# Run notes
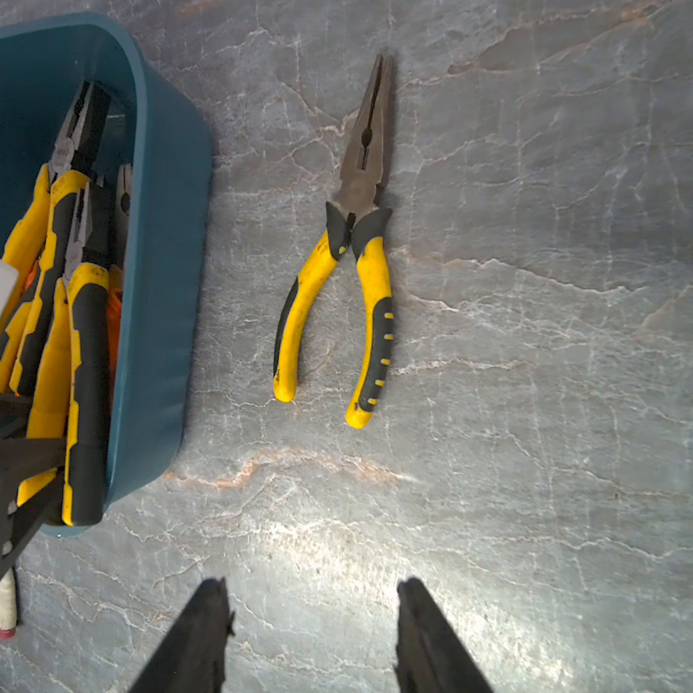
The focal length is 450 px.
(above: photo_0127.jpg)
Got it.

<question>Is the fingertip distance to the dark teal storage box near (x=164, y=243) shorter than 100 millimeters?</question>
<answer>no</answer>
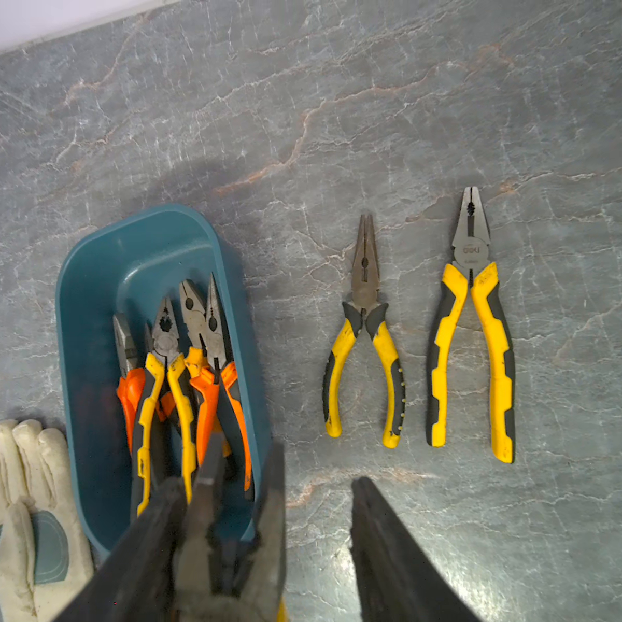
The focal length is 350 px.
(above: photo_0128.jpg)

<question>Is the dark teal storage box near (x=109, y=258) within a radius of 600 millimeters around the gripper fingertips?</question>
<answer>yes</answer>
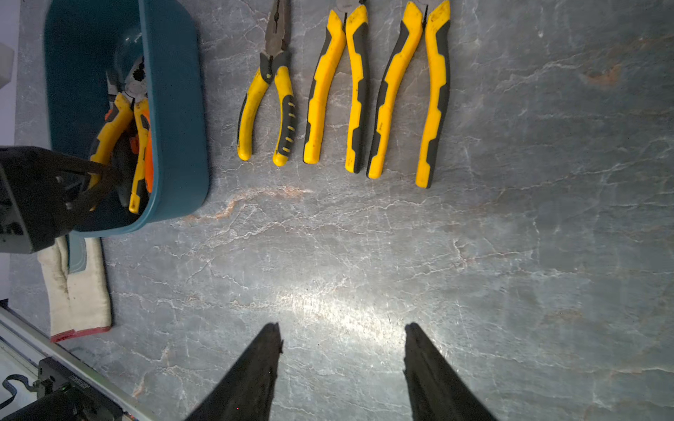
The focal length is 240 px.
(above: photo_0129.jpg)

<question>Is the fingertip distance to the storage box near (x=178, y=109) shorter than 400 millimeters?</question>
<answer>yes</answer>
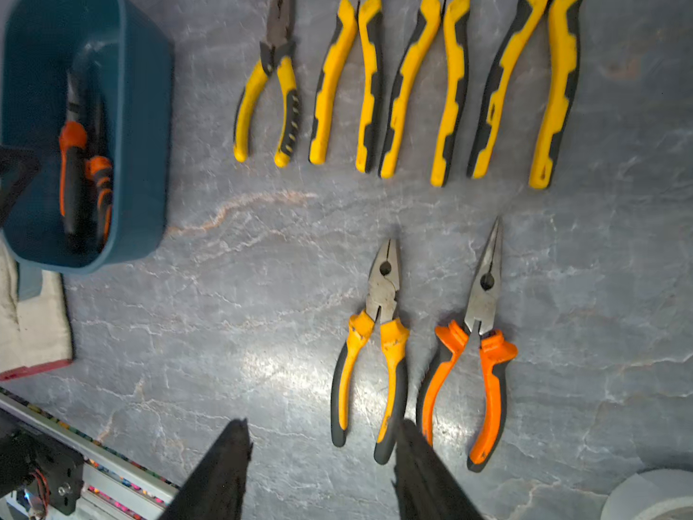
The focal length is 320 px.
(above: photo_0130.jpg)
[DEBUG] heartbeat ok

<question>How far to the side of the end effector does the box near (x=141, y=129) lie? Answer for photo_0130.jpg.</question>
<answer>left 159 millimeters</answer>
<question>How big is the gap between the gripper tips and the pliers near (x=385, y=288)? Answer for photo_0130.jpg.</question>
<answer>approximately 158 millimeters</answer>
